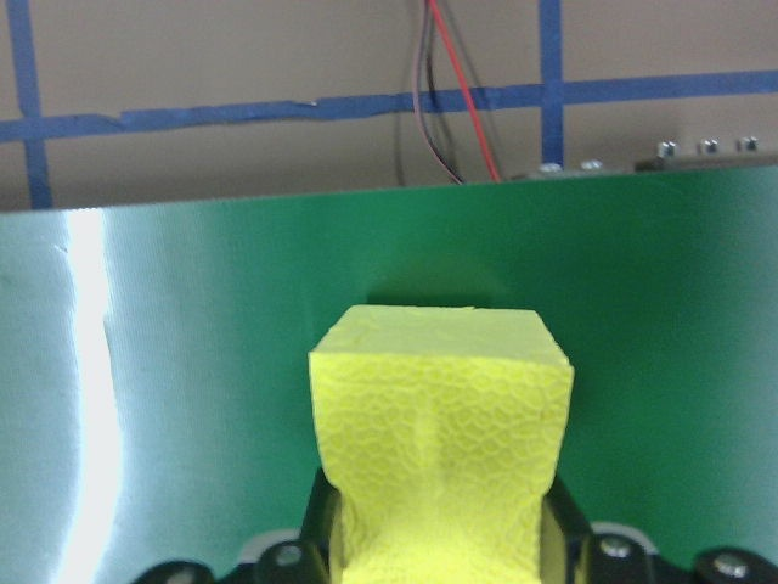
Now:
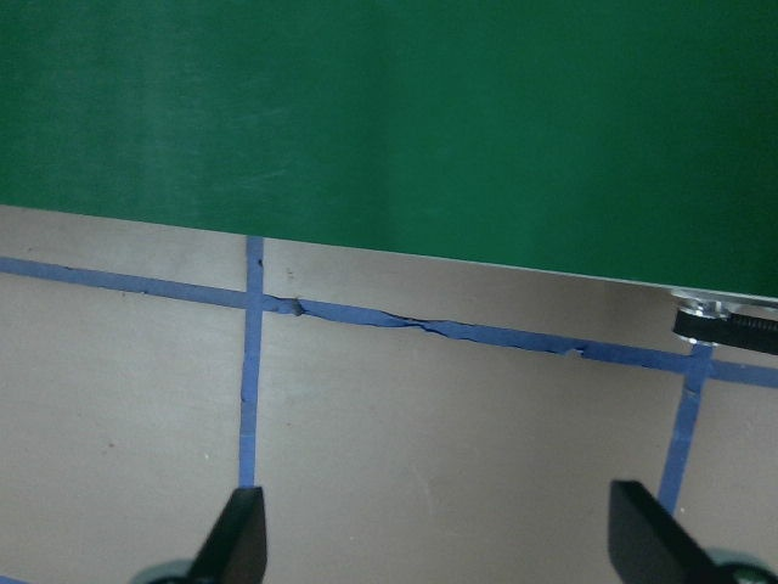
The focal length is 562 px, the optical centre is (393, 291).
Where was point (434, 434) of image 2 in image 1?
out of view
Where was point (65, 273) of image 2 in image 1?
out of view
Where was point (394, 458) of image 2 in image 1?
out of view
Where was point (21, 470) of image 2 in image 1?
out of view
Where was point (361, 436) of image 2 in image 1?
out of view
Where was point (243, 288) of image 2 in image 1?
out of view
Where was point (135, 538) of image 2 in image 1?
out of view
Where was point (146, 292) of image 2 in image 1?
out of view
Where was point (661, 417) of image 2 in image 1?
out of view
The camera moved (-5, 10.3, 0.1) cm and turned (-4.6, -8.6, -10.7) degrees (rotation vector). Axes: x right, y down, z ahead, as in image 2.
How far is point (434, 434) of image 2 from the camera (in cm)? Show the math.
Match in image 1: out of view, so can't triangulate
Depth by eye ≈ 31.8 cm
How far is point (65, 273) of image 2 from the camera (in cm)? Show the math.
Match in image 1: out of view, so can't triangulate
Depth by eye ≈ 34.1 cm
